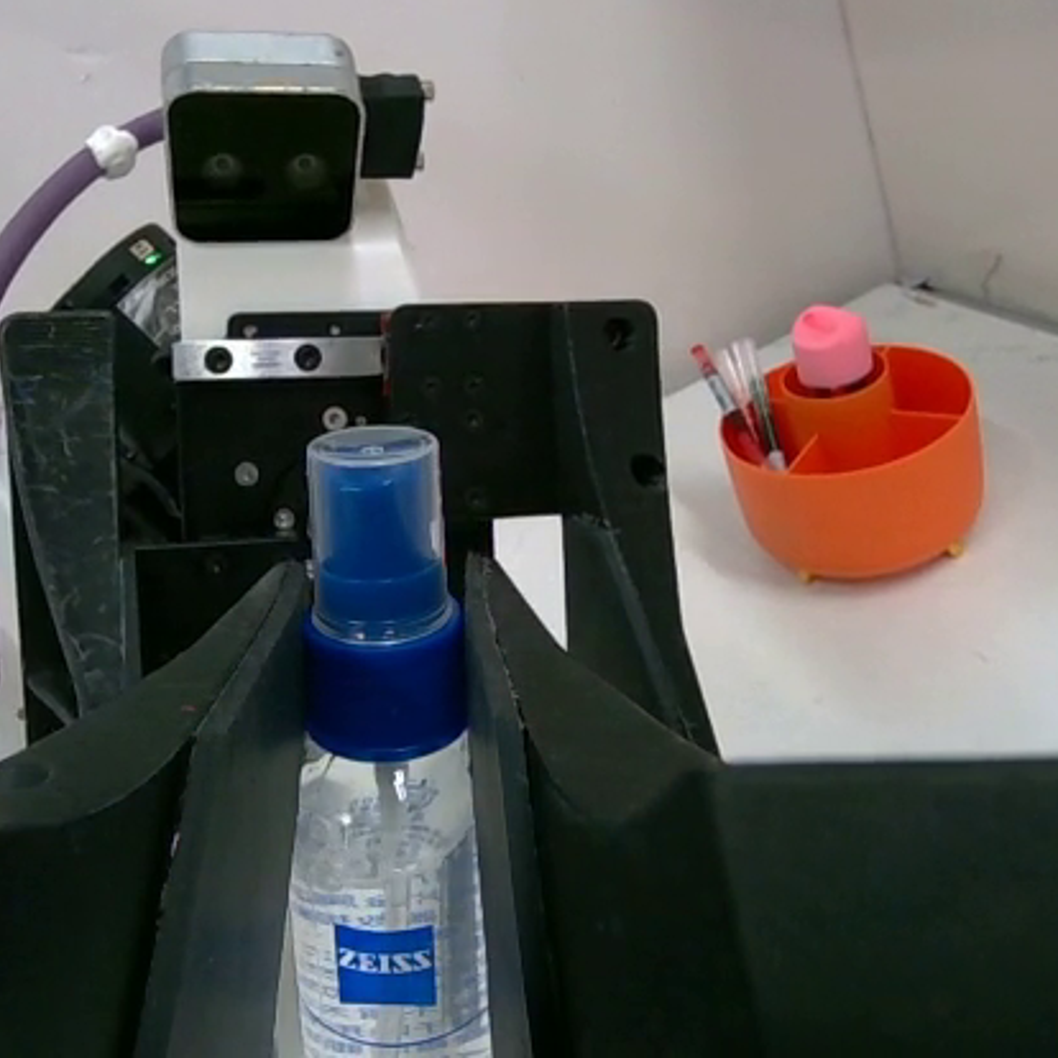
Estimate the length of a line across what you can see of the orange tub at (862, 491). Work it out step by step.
True size ≈ 11.1 cm
Edge pixels: (843, 394), (879, 577)
Size in the image = √((879 - 843)² + (577 - 394)²) = 187 px
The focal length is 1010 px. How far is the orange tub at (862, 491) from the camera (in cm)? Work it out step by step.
Depth = focal length × true size / size in the image = 1010 × 11.1 / 187 = 60.0 cm
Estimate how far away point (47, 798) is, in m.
0.067
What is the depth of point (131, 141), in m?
0.228
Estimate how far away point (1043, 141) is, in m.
0.730
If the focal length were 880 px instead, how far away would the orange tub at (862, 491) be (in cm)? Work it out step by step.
Depth = focal length × true size / size in the image = 880 × 11.1 / 187 = 52.2 cm
